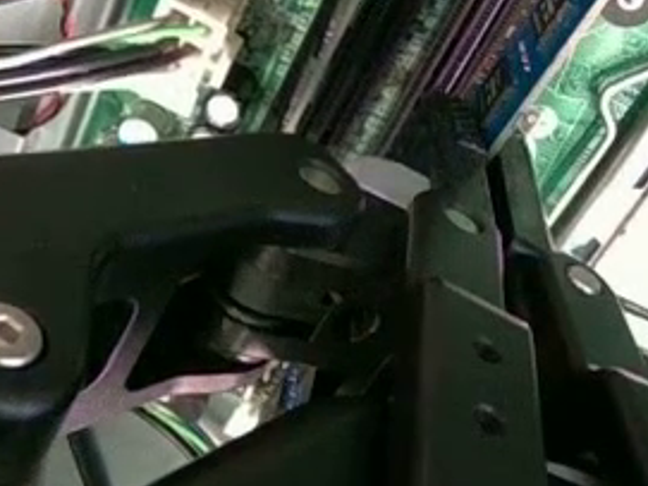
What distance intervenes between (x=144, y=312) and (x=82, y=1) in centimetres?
9.5

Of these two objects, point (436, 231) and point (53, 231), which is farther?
point (436, 231)

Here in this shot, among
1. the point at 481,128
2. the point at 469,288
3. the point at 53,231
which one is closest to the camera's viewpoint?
the point at 53,231

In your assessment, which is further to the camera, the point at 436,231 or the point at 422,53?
the point at 422,53

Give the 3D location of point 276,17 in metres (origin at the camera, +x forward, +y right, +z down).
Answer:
(0.177, -0.009, -0.042)

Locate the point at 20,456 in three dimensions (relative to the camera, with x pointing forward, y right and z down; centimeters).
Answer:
(7.5, -2.3, 1.6)

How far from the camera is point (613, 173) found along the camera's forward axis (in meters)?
0.18

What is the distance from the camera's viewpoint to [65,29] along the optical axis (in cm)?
18.0

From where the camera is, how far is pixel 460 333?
0.10 metres

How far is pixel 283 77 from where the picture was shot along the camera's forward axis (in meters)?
0.18

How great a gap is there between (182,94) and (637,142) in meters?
0.09

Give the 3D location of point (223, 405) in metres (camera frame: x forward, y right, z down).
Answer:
(0.210, -0.022, 0.035)

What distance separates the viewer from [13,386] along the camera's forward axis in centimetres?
7.3

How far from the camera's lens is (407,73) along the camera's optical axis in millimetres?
175

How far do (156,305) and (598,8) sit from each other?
9.0 centimetres

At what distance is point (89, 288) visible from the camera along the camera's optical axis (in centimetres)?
8.7

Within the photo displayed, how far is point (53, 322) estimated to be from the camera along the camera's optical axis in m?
0.08

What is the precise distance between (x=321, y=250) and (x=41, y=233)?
3.8 centimetres

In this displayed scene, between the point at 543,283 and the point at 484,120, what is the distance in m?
0.05

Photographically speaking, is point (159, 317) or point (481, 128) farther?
point (481, 128)

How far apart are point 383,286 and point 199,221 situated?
28 millimetres

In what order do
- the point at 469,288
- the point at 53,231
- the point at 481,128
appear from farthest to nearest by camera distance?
the point at 481,128 → the point at 469,288 → the point at 53,231

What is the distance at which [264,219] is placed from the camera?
10.9cm
